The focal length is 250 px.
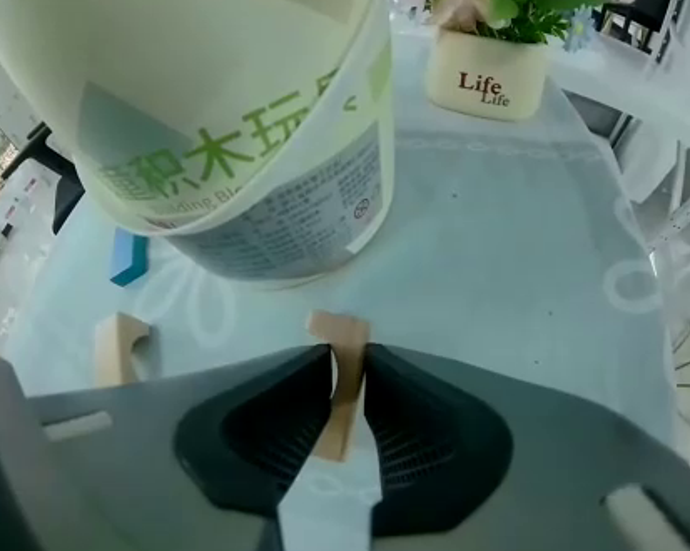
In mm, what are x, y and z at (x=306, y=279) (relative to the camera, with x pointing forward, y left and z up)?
(153, 23, -3)

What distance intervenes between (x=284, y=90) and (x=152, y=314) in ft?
0.603

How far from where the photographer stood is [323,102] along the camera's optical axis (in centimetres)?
6.4

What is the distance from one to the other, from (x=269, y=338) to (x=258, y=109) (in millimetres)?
122

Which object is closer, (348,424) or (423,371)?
(423,371)

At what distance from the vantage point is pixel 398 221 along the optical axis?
163mm

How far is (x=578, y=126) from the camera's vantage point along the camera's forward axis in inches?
6.60

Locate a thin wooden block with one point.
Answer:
(339,341)

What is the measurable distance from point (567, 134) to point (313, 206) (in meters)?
0.259

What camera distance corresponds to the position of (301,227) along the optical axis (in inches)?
4.20

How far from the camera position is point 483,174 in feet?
0.544

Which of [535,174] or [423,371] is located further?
[535,174]

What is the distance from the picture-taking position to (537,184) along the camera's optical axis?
0.154 metres

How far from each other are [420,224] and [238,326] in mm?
133

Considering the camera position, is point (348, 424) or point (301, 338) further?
point (301, 338)

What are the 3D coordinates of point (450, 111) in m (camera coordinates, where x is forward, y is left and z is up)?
(0.200, -0.106, 0.159)

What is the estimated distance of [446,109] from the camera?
0.202m

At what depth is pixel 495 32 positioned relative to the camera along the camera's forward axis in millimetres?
124
